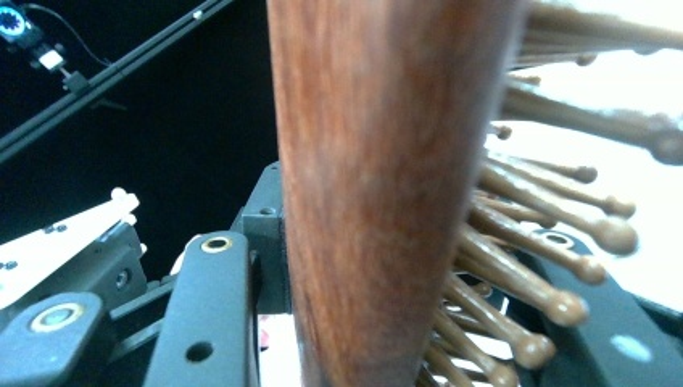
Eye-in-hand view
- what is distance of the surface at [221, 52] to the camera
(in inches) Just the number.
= 43.4
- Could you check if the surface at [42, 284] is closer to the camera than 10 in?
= yes
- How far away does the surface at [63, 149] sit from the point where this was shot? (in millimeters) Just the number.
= 977
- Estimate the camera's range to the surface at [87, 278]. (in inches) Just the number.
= 6.0
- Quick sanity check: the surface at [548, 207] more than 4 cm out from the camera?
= yes
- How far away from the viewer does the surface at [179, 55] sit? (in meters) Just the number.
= 1.049
